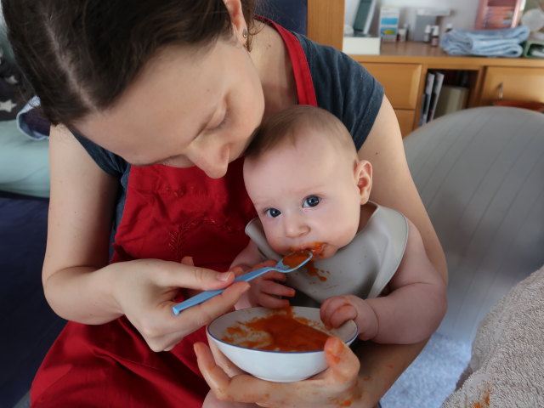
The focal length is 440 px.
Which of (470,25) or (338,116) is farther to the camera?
(470,25)

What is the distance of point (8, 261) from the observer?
1.41 m

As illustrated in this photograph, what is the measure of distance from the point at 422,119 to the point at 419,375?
1719 mm

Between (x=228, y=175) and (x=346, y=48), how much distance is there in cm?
197

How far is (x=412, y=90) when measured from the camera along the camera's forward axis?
254cm

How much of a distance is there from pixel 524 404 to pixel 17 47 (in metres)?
0.75

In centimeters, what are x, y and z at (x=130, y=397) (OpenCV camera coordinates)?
(-26, 36, 82)

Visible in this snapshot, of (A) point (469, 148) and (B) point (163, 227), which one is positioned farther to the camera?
(A) point (469, 148)

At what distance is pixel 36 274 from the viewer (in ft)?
4.58

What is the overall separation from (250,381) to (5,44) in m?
2.03

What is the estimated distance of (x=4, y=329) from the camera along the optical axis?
4.03ft

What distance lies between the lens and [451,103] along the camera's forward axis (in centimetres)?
266

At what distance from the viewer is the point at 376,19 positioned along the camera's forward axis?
9.52 ft

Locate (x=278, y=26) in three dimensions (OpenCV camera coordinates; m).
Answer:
(0.01, -0.38, 0.94)

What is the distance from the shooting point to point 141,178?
892mm

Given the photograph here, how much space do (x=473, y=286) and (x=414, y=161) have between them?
15.5 inches

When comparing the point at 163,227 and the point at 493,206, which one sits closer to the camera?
the point at 163,227

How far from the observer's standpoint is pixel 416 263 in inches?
32.4

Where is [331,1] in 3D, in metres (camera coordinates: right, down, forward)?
(0.19, -0.65, 1.40)

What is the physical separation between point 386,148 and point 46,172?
147 cm

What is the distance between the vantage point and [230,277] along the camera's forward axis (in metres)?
0.62

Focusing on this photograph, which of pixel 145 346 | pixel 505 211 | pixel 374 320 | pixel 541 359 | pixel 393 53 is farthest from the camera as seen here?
pixel 393 53

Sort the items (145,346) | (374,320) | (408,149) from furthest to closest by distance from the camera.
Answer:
(408,149), (145,346), (374,320)
